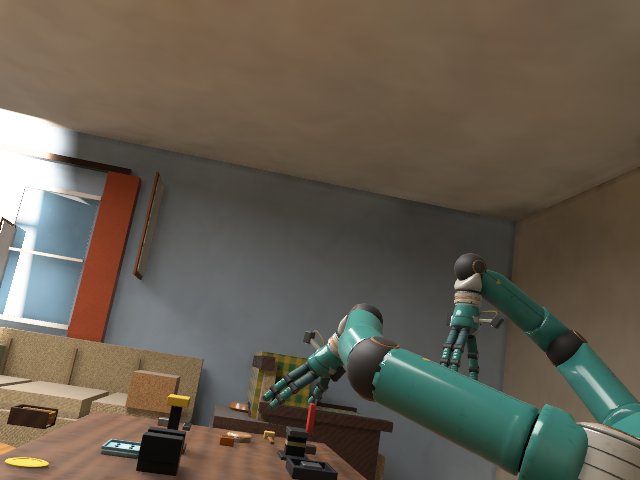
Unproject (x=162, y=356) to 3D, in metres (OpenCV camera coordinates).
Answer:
(-1.292, 0.955, 4.655)

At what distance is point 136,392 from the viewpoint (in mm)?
3589

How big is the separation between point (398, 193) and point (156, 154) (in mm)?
2350

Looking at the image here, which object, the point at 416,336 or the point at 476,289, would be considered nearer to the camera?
the point at 476,289

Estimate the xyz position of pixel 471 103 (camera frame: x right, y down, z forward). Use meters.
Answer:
(0.968, -0.872, 3.626)

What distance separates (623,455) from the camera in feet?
2.078

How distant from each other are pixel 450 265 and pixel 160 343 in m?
2.859

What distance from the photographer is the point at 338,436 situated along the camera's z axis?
400.0 centimetres

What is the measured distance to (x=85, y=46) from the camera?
368.6cm

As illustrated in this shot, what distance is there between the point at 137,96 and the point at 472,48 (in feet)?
8.344

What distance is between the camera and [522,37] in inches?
113.81

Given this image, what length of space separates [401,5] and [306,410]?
8.784 feet

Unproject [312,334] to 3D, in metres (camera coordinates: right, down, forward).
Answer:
(-0.016, 0.202, 1.211)

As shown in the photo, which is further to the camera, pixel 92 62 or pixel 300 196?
pixel 300 196

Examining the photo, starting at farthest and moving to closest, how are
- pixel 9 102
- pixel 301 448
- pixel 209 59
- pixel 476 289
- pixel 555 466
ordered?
pixel 9 102
pixel 209 59
pixel 476 289
pixel 301 448
pixel 555 466

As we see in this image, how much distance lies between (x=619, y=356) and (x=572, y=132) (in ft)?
5.234

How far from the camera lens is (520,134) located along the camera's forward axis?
3.939 meters

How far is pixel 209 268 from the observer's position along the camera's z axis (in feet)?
17.178

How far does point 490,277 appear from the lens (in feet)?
4.179

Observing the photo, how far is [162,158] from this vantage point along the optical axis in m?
5.362

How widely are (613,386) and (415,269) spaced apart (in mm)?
4439

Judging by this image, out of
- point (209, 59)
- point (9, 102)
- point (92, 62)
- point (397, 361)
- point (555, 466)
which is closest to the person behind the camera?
point (555, 466)

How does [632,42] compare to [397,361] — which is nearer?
[397,361]
